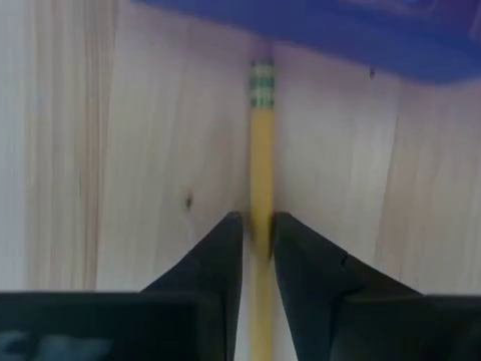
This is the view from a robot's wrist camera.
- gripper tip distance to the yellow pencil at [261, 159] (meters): 0.029
